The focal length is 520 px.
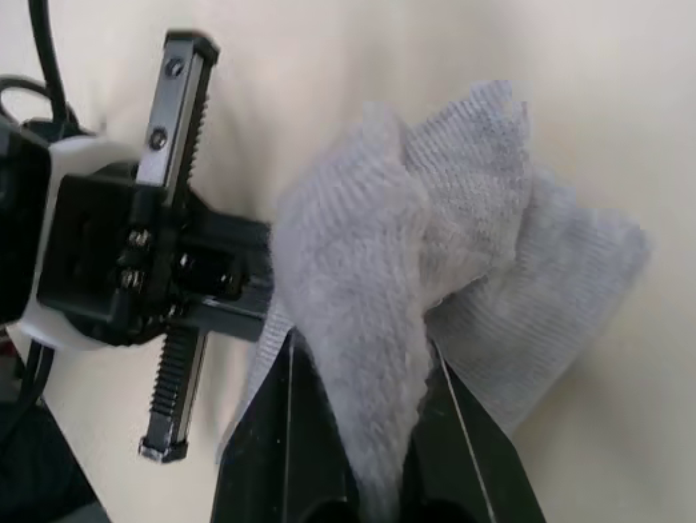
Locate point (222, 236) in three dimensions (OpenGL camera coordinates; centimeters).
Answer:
(-3.6, 0.7, -14.7)

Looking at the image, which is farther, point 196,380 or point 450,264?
point 196,380

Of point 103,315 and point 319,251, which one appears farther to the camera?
point 103,315

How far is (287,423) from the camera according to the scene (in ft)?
0.20

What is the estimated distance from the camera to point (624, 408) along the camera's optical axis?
0.11 metres

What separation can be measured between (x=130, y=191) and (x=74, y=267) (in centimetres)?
2.4

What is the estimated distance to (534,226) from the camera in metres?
0.10

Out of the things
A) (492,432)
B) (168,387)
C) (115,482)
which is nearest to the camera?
(492,432)

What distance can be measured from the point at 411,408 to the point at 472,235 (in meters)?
0.04

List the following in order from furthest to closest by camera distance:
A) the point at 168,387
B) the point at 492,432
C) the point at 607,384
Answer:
1. the point at 168,387
2. the point at 607,384
3. the point at 492,432

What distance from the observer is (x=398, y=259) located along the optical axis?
6.5cm

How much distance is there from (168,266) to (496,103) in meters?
0.09

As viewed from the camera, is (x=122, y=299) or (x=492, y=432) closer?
(x=492, y=432)

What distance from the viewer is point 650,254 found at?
4.31 inches

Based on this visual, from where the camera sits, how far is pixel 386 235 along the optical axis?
2.59 inches

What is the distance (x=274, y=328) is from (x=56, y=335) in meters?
0.08

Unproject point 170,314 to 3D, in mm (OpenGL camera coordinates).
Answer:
(-51, -15, -147)

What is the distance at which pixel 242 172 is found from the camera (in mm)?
201

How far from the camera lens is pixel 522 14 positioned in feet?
0.45

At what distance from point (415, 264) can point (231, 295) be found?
8.9 cm

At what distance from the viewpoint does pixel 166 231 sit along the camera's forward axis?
13.9cm

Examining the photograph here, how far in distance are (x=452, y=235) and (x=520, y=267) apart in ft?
0.07

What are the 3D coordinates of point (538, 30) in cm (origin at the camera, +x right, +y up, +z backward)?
(4.8, 5.9, -13.5)
